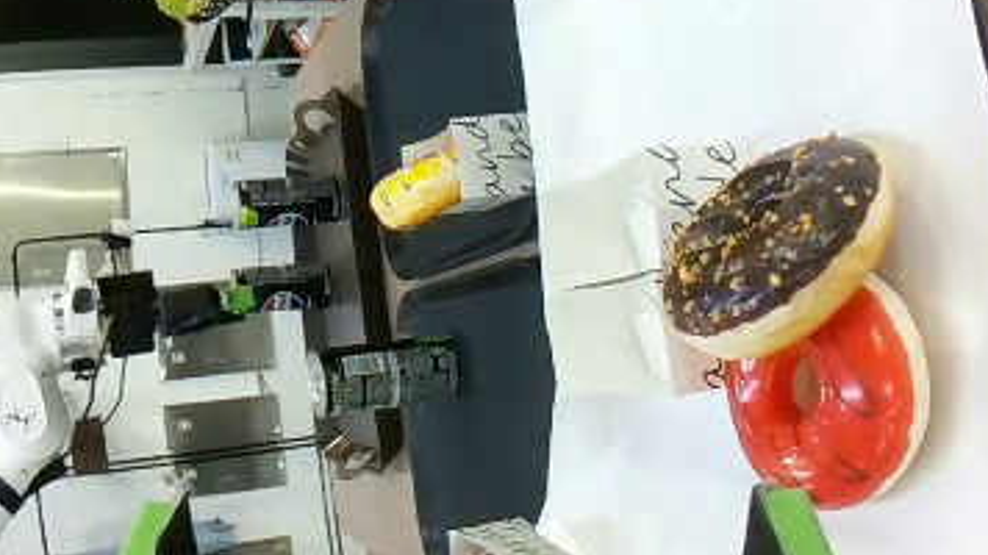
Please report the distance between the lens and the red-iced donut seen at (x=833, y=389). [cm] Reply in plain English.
The estimated depth of the red-iced donut seen at (x=833, y=389) from the camera is 33 cm.

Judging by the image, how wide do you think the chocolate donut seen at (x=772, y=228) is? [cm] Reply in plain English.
The real-world width of the chocolate donut seen at (x=772, y=228) is close to 9 cm.

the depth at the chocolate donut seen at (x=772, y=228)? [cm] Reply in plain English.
The depth of the chocolate donut seen at (x=772, y=228) is 32 cm.

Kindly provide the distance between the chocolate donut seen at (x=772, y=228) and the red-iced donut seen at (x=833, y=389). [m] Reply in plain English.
A string stretched from the chocolate donut seen at (x=772, y=228) to the red-iced donut seen at (x=833, y=389) would measure 0.06 m.

